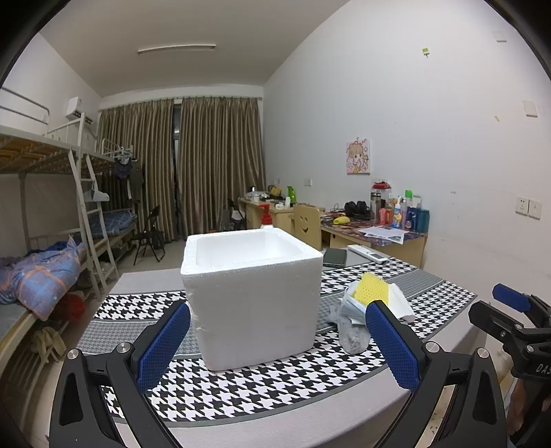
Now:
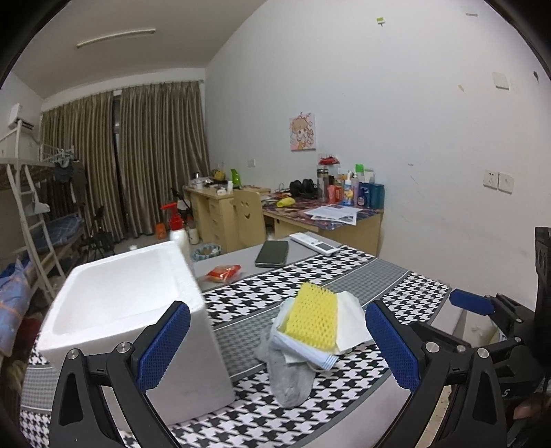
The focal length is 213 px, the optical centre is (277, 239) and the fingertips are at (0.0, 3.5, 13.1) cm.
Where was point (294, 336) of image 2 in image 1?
[361, 302]
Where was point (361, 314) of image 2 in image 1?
[405, 300]
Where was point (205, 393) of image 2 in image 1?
[300, 330]
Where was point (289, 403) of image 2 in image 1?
[353, 350]
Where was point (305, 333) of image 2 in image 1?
[368, 301]
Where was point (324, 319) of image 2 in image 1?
[380, 296]
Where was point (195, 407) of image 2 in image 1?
[287, 344]
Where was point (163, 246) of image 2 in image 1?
[266, 230]
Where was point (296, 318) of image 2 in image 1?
[361, 292]
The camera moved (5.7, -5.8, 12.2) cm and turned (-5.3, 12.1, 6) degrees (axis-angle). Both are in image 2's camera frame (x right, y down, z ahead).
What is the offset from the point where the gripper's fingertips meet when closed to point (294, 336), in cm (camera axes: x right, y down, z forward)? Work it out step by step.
Same point in image 1: (361, 302)
Lens distortion: small
With the camera's turn undone = (361, 302) rotated by (5.3, -12.1, -6) degrees = (316, 272)
Parallax in y = 272 - 336 = -64 px
Pixels from centre = 272 - 239 = 33 px
Depth = (focal length * move down - pixels from centre * move ahead) / parallax = (213 * (-5.8) - 33 * 12.2) / (-64) = (-1235.4 - 402.6) / (-64) = -1638 / (-64) = 25.6 cm
Right of the camera ~ 2.2 cm
Down from the camera ~ 12.6 cm
From the fingertips = (right, down, depth) - fingertips = (2.2, 12.6, 25.6) - (0.0, 3.5, 13.1) = (2.2, 9.1, 12.5) cm
Between the fingers? no
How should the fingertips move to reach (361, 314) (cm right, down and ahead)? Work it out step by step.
Same point in image 1: (405, 300)
Lens distortion: significant, but it mostly cancels in the depth
With the camera's turn undone = (405, 300) rotated by (5.3, -12.1, -6) degrees = (352, 265)
Parallax in y = 265 - 314 = -49 px
Pixels from centre = 265 - 239 = 26 px
Depth = (focal length * move down - pixels from centre * move ahead) / parallax = (213 * (-5.8) - 26 * 12.2) / (-49) = (-1235.4 - 317.2) / (-49) = -1552.6 / (-49) = 31.7 cm
Right of the camera ~ 14.1 cm
Down from the camera ~ 12.4 cm
From the fingertips = (right, down, depth) - fingertips = (14.1, 12.4, 31.7) - (0.0, 3.5, 13.1) = (14.1, 8.9, 18.6) cm
Between the fingers? no
